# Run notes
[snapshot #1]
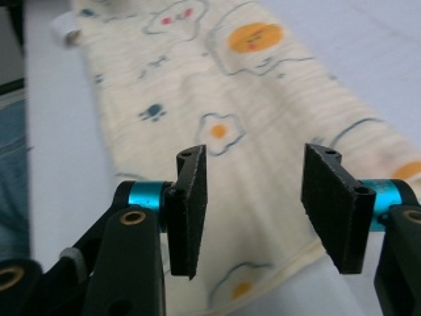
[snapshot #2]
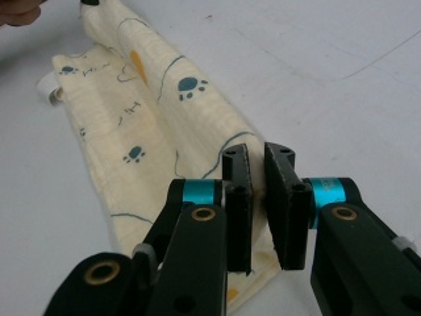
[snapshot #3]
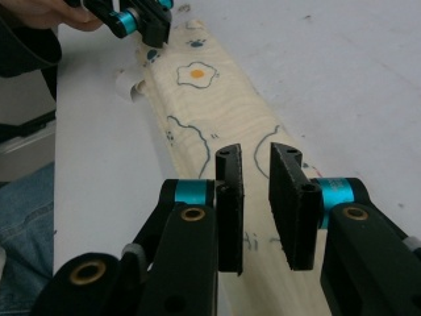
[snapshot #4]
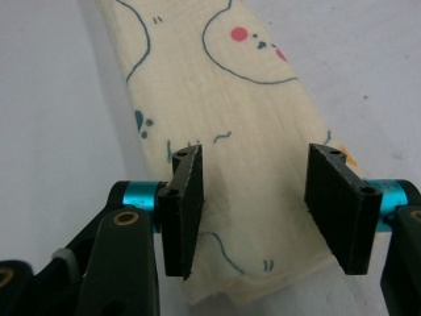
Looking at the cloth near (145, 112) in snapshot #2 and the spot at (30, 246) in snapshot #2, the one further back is the cloth near (145, 112) in snapshot #2.
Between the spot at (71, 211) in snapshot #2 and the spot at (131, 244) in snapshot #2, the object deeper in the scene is the spot at (71, 211) in snapshot #2.
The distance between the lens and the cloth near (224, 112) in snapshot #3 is 7.9 inches.
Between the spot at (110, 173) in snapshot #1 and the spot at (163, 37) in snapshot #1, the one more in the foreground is the spot at (110, 173) in snapshot #1.
